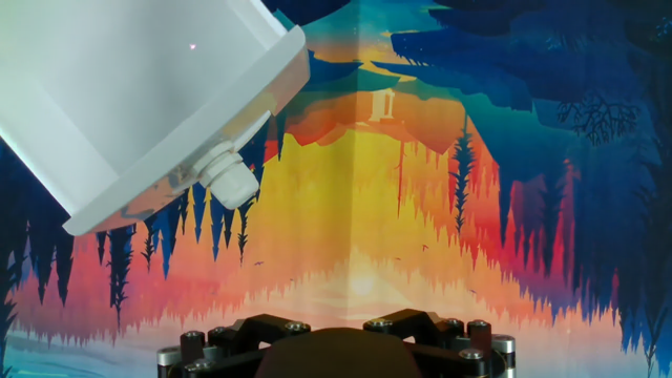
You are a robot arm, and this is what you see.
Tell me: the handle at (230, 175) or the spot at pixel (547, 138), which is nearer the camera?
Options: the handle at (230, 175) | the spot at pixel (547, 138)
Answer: the handle at (230, 175)
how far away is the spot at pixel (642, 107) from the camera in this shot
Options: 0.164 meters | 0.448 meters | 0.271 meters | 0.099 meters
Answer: 0.448 meters
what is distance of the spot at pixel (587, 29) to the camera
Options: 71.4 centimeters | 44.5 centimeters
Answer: 44.5 centimeters
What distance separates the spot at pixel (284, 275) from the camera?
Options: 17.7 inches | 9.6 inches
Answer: 17.7 inches
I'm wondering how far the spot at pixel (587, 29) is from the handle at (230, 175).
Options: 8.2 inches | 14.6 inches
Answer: 14.6 inches
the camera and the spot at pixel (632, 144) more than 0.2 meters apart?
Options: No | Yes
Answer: Yes
